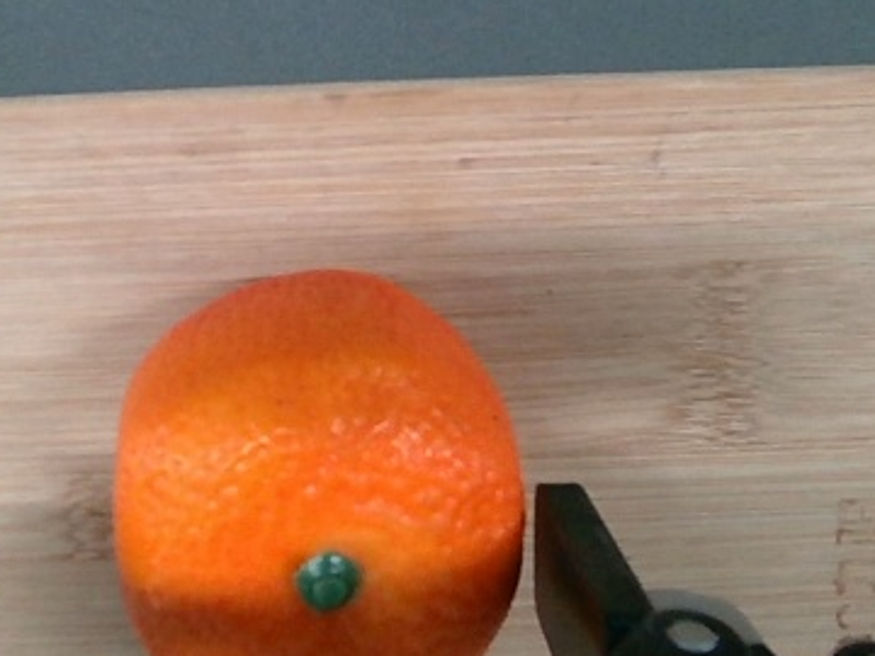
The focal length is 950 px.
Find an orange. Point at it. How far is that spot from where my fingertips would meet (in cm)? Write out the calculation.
Where the fingertips would meet: pixel (264, 548), depth ≈ 16.4 cm
Orange: pixel (324, 504), depth ≈ 12.3 cm
Forward = object depth - fingertip depth = 12.3 - 16.4 = -4.1 cm
Right of the fingertips ≈ 1.0 cm
Down from the fingertips ≈ -2.1 cm
Straight-line distance = √(forward² + right² + down²) = √((-4.1)² + 1.0² + (-2.1)²) = 4.7 cm
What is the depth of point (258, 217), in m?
0.177
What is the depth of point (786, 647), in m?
0.191
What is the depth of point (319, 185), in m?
0.176
